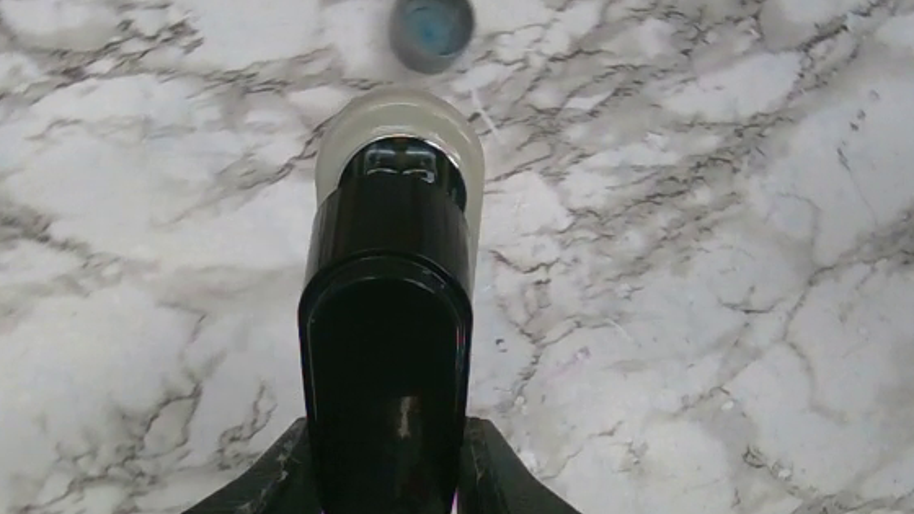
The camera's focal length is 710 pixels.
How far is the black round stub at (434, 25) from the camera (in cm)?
27.9
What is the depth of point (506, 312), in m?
0.297
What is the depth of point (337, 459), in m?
0.132
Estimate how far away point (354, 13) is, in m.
0.279
